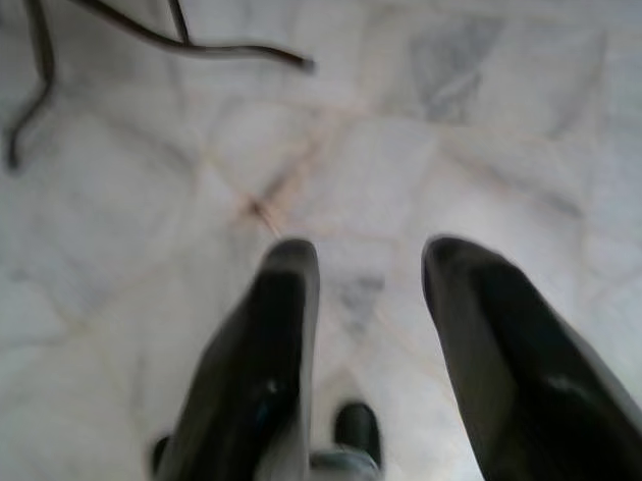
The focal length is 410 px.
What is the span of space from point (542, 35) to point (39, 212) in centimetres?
108.4

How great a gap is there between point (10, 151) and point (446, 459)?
99.1 cm

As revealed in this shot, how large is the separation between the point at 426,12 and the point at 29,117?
32.03 inches

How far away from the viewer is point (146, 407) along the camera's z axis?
72.0cm

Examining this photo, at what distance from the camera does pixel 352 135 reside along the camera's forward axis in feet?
2.58

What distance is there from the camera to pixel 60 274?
0.82 metres

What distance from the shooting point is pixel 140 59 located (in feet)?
2.92

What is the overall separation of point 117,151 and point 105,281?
27.1 centimetres

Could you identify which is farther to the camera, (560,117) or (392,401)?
(560,117)

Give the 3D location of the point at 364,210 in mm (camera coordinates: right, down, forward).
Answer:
(77, -55, 734)

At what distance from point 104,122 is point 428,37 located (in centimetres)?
70.1

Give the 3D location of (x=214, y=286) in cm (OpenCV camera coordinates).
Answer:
(-19.5, 8.4, 74.6)

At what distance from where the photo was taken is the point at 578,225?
2.233 ft

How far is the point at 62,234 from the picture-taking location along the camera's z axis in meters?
0.83

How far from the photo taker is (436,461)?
0.61m

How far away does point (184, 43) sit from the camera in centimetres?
70.1

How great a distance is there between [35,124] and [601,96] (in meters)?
1.16

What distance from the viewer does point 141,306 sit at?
78.1 centimetres

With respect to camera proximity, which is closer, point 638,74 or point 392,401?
point 392,401

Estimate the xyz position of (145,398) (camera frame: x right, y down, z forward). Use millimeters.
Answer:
(-314, 282, 726)

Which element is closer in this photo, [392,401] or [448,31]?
[392,401]
